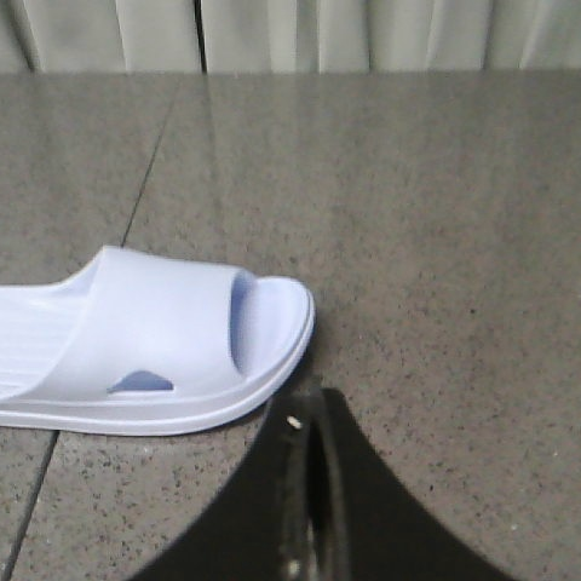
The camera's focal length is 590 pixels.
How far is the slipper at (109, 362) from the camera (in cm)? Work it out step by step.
Physical span ≈ 9.9 cm
Edge pixels: (105, 432), (117, 248)
Span in pixels = √((117 − 105)² + (432 − 248)²) = 184 px
Depth = focal length × physical span ÷ span in pixels = 590 × 9.9 ÷ 184 = 31.7 cm
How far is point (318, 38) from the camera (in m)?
0.671
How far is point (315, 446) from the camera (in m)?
0.093
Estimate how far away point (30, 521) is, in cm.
27.5
